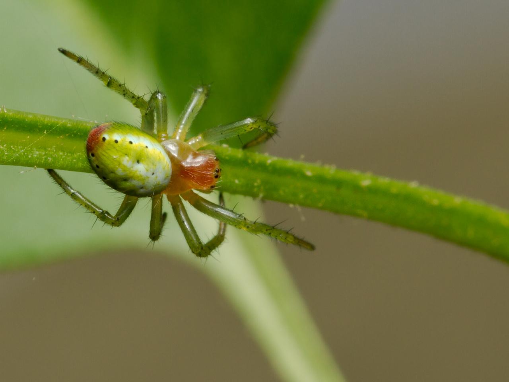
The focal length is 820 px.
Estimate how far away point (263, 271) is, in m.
0.040
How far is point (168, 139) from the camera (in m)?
0.038
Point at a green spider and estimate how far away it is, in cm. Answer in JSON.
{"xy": [165, 166], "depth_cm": 3.5}
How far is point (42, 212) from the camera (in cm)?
4.0
